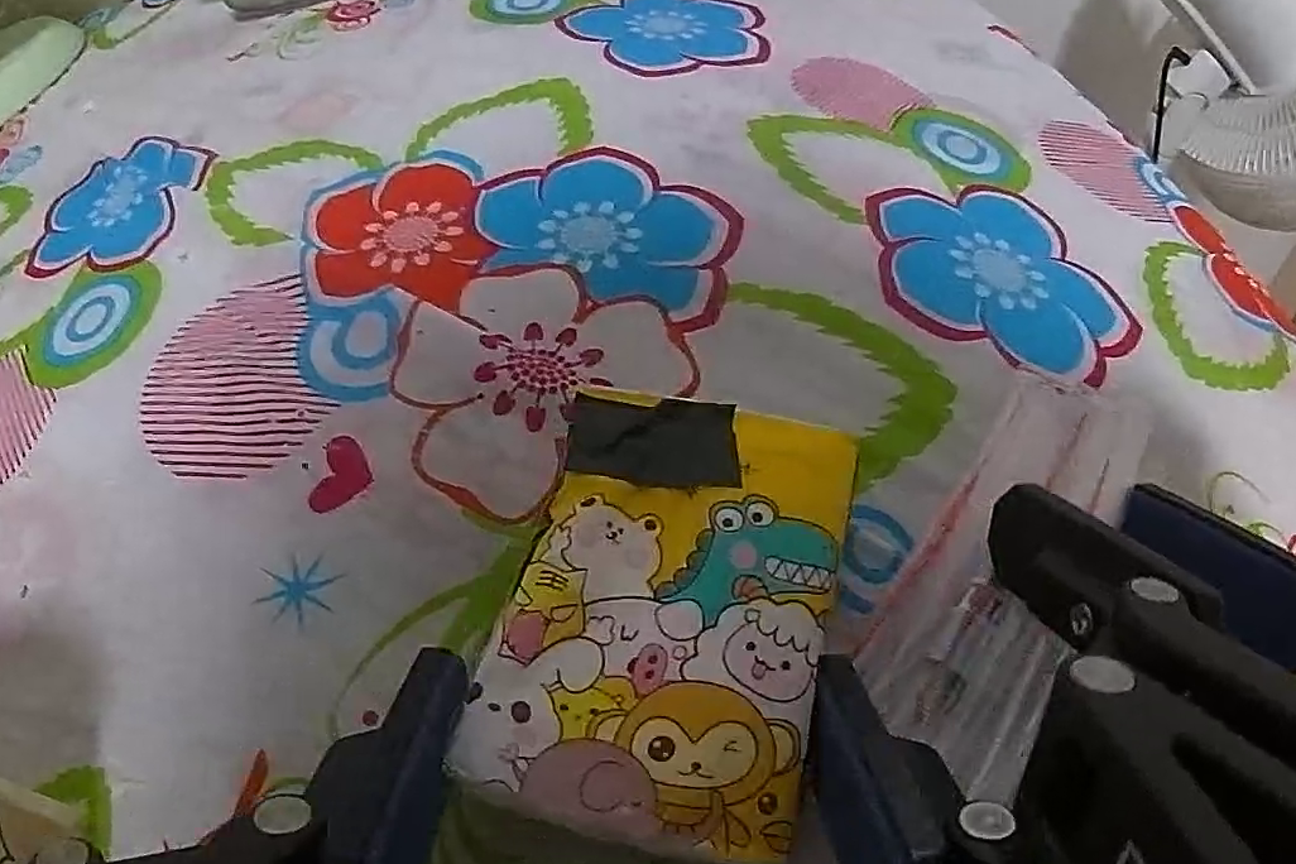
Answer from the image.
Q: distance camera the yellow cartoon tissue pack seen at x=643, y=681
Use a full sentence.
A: Seen from the camera, the yellow cartoon tissue pack seen at x=643, y=681 lies at a depth of 10.9 centimetres.
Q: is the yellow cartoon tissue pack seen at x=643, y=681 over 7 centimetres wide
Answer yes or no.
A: No
